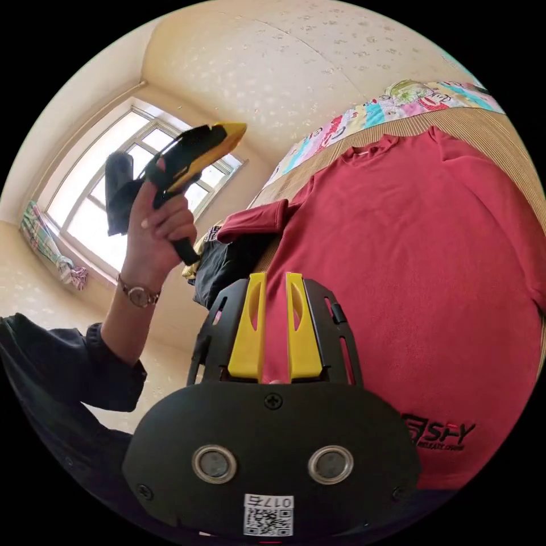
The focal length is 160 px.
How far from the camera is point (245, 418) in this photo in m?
0.039

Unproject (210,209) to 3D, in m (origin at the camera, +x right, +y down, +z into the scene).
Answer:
(-0.678, -0.732, 1.548)

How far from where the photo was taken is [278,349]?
258 millimetres

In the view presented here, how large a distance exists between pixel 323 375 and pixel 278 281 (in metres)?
0.307

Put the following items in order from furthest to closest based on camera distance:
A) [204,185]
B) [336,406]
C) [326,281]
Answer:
[204,185], [326,281], [336,406]

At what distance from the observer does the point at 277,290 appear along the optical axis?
351 mm

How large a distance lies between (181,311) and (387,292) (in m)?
1.707

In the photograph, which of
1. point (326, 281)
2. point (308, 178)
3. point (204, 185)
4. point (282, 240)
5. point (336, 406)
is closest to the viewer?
point (336, 406)

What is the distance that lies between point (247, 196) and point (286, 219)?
1480 millimetres

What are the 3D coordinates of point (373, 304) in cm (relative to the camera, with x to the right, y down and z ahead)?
(12.8, 3.4, 18.1)

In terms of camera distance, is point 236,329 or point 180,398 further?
point 236,329

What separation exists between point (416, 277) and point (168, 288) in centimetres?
174.2

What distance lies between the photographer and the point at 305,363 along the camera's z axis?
0.205ft

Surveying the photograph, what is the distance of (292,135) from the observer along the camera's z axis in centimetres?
127.1

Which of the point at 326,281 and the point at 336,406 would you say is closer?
the point at 336,406

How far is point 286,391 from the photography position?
47 millimetres

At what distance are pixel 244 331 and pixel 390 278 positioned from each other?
7.80 inches

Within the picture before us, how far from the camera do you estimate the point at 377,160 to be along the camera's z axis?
29.6cm

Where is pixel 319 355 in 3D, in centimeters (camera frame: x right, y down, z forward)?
(2.0, 3.5, 6.6)

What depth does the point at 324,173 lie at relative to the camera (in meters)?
0.432

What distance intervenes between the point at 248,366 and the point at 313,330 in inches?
1.40

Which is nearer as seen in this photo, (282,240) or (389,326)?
(389,326)

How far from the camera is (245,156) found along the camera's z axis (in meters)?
1.596
